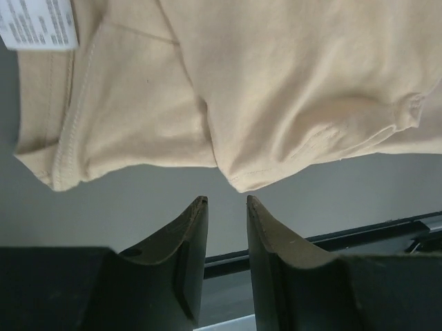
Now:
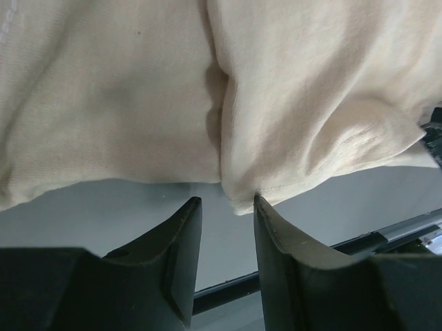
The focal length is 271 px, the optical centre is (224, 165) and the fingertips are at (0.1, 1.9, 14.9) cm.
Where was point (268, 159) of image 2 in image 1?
[249, 150]
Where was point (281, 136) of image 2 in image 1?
[256, 133]
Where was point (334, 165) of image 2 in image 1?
[310, 154]
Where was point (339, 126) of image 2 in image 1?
[307, 123]
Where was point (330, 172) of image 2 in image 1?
[307, 159]
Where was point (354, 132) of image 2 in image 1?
[321, 128]
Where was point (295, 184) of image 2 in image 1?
[274, 169]
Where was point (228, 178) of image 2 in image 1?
[221, 164]
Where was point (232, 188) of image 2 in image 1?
[227, 171]
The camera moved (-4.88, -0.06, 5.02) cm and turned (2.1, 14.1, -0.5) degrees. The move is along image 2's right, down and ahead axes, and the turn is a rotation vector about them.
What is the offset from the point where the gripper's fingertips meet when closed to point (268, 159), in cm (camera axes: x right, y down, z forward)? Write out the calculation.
In image 1: (249, 150)
Lens distortion: small
Without the rotation = (249, 150) rotated by (-2.1, -14.1, 0.5) degrees = (182, 160)
Shift in x = 182 - 268 = -86 px
Pixels from centre = 182 - 224 = -42 px
Depth = (focal length * move right - pixels from centre * move ahead) / shift = (271 * (-4.88) - (-42) * 5.02) / (-86) = (-1322.48 - (-210.84)) / (-86) = -1111.64 / (-86) = 12.9 cm
Right of the camera = (x - centre x) * depth / focal length = (268 - 224) * 12.9 / 271 = 2.1 cm
Down from the camera = (y - centre y) * depth / focal length = (159 - 165) * 12.9 / 271 = -0.3 cm
Offset = (right, down, depth) - fingertips = (2.1, -0.3, 12.9) - (0.1, 1.9, 14.9) = (2.0, -2.2, -2.0) cm
Between the fingers? no
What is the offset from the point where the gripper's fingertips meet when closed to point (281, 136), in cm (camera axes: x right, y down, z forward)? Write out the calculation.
In image 1: (256, 133)
Lens distortion: small
Without the rotation = (256, 133) rotated by (-2.1, -14.1, 0.5) degrees = (189, 143)
Shift in x = 189 - 281 = -92 px
Pixels from centre = 189 - 224 = -35 px
Depth = (focal length * move right - pixels from centre * move ahead) / shift = (271 * (-4.88) - (-35) * 5.02) / (-92) = (-1322.48 - (-175.7)) / (-92) = -1146.78 / (-92) = 12.5 cm
Right of the camera = (x - centre x) * depth / focal length = (281 - 224) * 12.5 / 271 = 2.6 cm
Down from the camera = (y - centre y) * depth / focal length = (136 - 165) * 12.5 / 271 = -1.3 cm
Offset = (right, down, depth) - fingertips = (2.6, -1.3, 12.5) - (0.1, 1.9, 14.9) = (2.5, -3.2, -2.4) cm
Between the fingers? no
